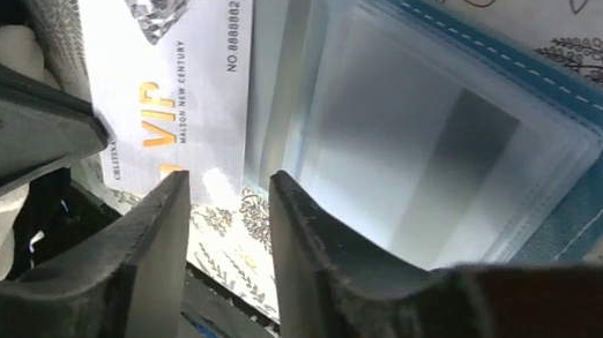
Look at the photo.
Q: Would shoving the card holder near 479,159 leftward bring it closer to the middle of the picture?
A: yes
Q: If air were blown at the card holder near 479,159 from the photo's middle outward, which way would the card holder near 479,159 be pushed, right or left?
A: right
